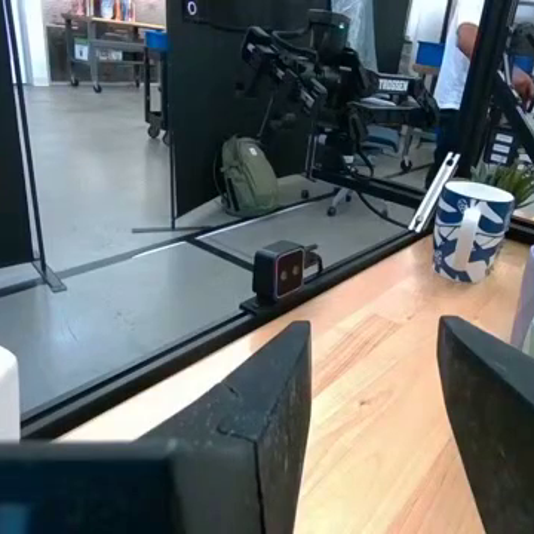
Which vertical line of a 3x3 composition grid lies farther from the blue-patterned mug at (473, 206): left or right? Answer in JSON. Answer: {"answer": "left"}
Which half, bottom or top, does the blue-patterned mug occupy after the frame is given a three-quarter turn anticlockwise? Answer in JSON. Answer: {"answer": "bottom"}
